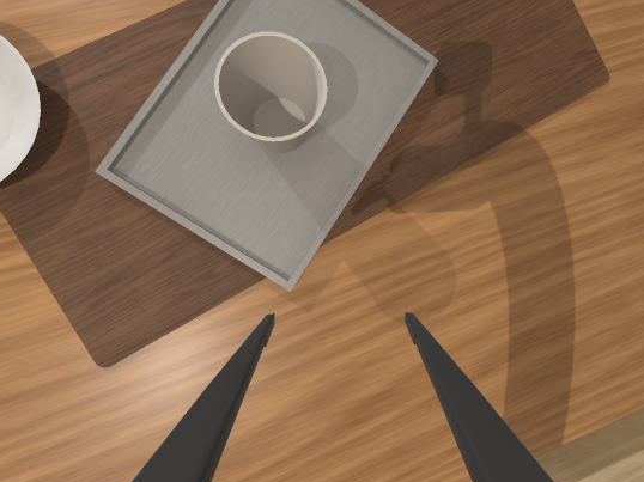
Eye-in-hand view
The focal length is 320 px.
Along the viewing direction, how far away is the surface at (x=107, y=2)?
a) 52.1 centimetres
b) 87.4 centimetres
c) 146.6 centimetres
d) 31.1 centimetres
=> d
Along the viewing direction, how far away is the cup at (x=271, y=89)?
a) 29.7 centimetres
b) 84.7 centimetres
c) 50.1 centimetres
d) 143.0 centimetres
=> a
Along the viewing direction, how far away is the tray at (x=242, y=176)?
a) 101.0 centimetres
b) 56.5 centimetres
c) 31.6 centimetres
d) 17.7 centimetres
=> c
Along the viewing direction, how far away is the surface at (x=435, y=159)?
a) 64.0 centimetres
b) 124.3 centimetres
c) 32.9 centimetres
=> c
